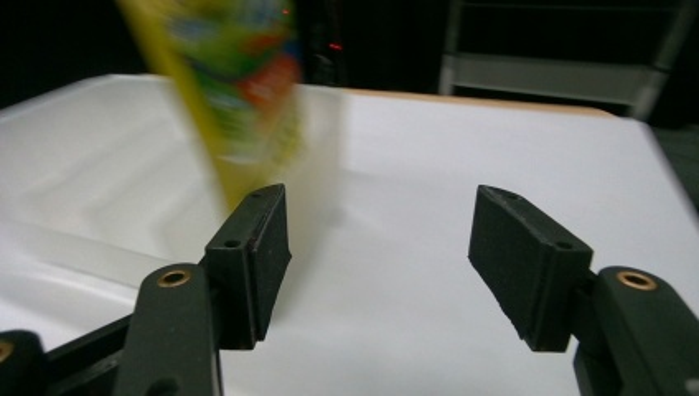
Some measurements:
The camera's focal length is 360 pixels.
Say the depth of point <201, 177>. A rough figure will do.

Somewhere near 274 millimeters.

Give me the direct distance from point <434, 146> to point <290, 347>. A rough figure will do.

roughly 245 millimeters

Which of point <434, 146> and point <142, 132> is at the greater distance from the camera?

Farther: point <434, 146>

